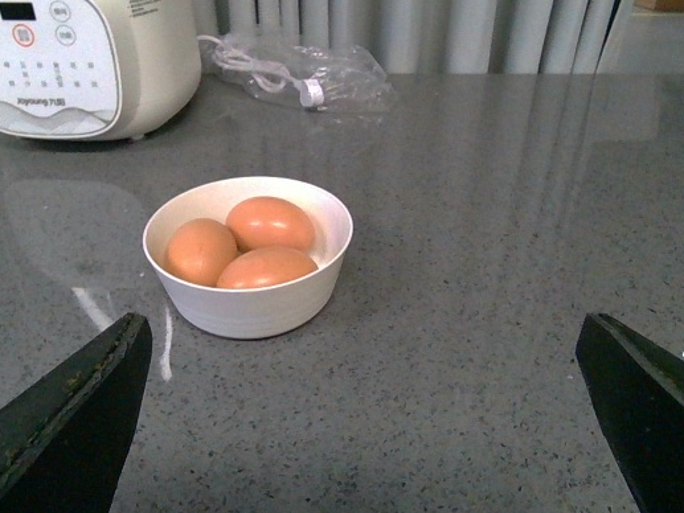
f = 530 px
(1) Between the white blender and the egg at 271,266, which is at greater depth? Tell me briefly.
Solution: It's the white blender.
(2) distance the white blender at 68,11 and the bowl at 265,312
Tell me briefly.
Solution: Looks like 31.5 cm.
(3) What's the biggest dimension of the egg at 271,266? Tell me briefly.
Solution: It comes to about 4.8 cm.
